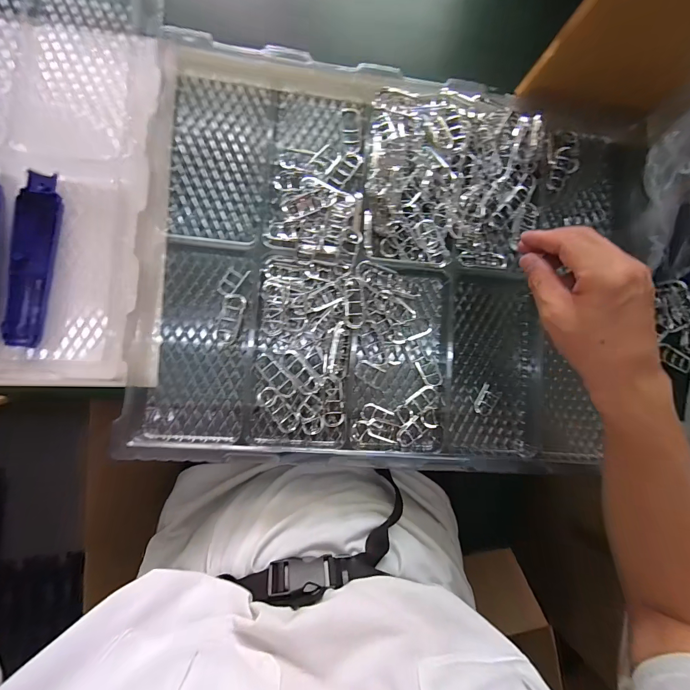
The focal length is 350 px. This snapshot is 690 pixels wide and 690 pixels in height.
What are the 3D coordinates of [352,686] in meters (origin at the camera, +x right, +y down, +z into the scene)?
(0.005, 0.243, 0.246)

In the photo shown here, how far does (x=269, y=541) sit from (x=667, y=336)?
20.26 inches

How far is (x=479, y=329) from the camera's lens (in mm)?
404

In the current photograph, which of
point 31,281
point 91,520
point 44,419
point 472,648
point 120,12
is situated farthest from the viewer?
point 44,419

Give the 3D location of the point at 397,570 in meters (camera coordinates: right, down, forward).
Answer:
(0.050, 0.218, 0.336)

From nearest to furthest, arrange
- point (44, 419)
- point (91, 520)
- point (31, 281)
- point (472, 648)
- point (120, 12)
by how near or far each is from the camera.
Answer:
point (472, 648) → point (31, 281) → point (120, 12) → point (91, 520) → point (44, 419)

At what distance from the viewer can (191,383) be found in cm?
35.8

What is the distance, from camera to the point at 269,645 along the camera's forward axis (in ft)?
0.845

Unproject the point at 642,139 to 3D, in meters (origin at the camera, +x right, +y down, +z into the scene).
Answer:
(0.362, -0.249, 0.421)

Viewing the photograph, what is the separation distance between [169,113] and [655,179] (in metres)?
0.536

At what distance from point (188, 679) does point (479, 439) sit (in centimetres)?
32.3

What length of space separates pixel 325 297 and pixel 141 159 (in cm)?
22.8

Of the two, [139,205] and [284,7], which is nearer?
[139,205]

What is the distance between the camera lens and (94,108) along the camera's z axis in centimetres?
35.9

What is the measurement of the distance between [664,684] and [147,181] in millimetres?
598

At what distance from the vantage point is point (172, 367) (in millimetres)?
358

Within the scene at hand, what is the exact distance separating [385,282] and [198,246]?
0.661 feet

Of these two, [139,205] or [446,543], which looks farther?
[446,543]

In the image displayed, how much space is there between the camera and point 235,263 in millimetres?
368

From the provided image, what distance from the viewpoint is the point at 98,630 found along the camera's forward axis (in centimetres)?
22.9

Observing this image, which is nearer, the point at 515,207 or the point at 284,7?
the point at 515,207

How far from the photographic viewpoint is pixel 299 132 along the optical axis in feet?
1.293

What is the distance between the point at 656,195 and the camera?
38.8cm
